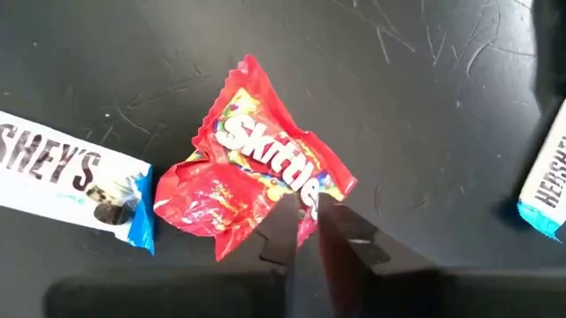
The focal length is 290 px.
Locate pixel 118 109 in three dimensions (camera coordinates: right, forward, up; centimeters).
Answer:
(-6.5, 11.5, 1.9)

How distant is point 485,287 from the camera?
35 millimetres

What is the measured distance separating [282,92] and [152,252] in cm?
8.8

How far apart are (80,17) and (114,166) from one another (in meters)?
0.059

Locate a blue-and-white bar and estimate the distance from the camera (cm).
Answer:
(72, 177), 10.8 cm

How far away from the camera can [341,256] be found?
0.267 ft

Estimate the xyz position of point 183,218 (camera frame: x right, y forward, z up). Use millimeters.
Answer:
(-34, 101, -22)

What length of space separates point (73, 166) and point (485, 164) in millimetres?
201

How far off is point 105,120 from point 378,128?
0.400ft

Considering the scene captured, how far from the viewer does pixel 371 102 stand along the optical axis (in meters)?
0.141

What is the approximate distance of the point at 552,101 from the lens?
0.556 feet

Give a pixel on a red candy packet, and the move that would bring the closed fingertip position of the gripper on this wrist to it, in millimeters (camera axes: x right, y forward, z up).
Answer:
(257, 159), offset (-18, -10, 18)

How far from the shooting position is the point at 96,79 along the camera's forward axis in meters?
0.113

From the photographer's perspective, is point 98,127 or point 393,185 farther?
point 393,185

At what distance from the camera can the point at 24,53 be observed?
0.106 m

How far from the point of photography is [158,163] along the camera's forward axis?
0.121 m

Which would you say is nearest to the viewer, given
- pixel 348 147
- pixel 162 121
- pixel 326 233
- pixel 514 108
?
pixel 326 233

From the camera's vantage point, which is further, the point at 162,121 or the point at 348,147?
the point at 348,147

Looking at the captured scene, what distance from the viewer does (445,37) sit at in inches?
5.83
